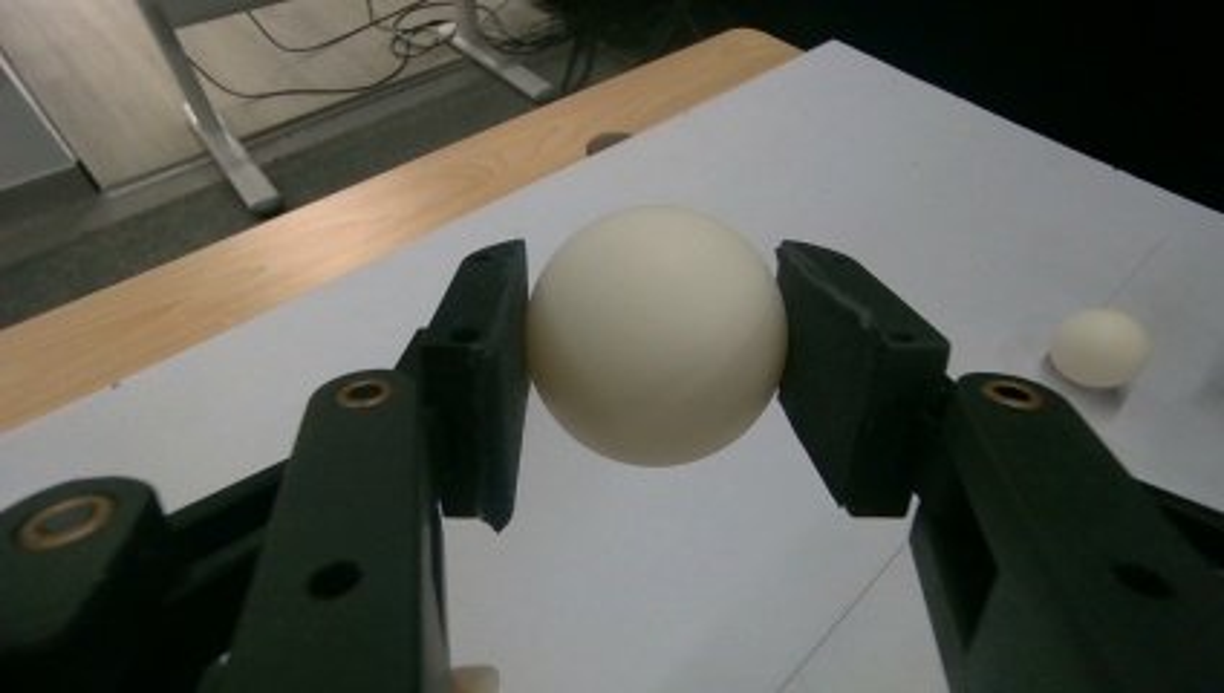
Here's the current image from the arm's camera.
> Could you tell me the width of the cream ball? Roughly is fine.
approximately 43 mm
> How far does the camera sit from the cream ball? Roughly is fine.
approximately 96 mm
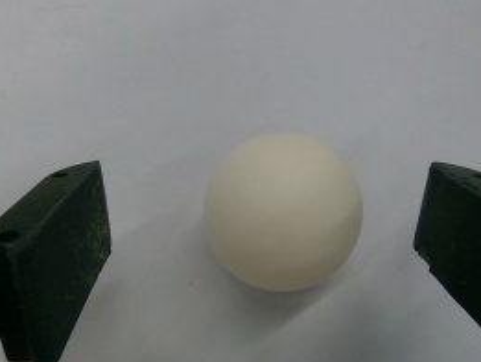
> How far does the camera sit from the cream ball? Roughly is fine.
approximately 86 mm
